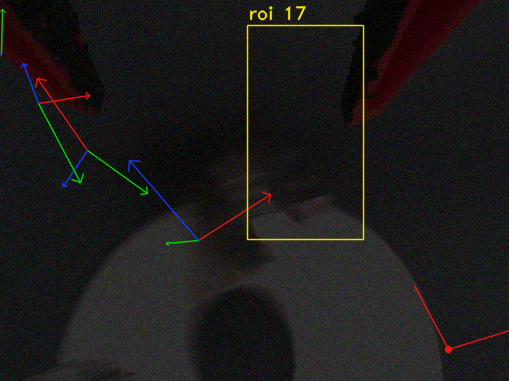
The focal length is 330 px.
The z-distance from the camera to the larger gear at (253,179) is 6.6 inches.
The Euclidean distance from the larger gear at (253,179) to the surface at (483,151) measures 4.6 inches.
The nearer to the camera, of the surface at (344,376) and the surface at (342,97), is the surface at (342,97).
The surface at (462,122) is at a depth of 6.8 inches.
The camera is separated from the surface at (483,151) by 6.5 inches.
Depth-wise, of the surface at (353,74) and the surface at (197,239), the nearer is the surface at (353,74).
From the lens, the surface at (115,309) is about 5.7 inches away.
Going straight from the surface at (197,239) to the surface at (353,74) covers 4.1 inches.
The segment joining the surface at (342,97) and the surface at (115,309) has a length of 5.0 inches.
